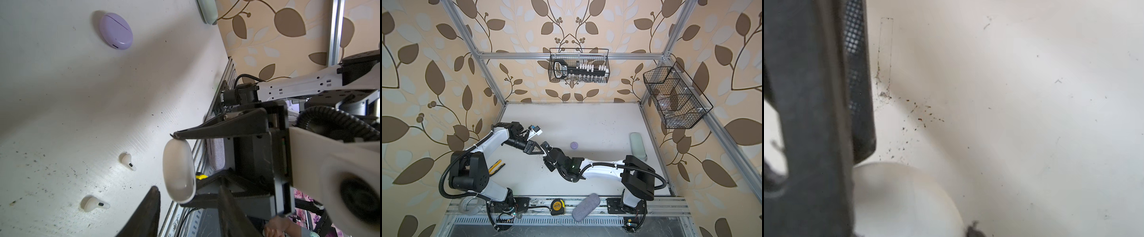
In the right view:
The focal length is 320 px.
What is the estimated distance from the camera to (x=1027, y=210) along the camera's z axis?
26.7 cm

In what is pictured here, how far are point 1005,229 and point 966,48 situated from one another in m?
0.149

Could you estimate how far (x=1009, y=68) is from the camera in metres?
0.316

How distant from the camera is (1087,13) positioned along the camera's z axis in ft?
1.205

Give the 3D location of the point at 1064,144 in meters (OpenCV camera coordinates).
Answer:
(0.086, 0.017, 0.297)

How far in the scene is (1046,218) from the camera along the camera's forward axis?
10.58 inches

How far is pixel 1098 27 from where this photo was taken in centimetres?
36.1

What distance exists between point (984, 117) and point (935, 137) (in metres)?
0.047

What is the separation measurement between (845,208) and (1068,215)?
9.49 inches

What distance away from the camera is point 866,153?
0.106 meters

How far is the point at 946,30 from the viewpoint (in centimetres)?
31.8

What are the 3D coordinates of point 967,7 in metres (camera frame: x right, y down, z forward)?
(0.013, -0.111, 0.336)

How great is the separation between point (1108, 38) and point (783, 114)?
0.365 metres

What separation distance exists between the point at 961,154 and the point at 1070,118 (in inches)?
4.05

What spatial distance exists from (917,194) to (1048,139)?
0.220 meters

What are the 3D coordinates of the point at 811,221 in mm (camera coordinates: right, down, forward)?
(-27, 18, 58)

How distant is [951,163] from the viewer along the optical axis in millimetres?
266

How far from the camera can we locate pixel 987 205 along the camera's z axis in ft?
0.856
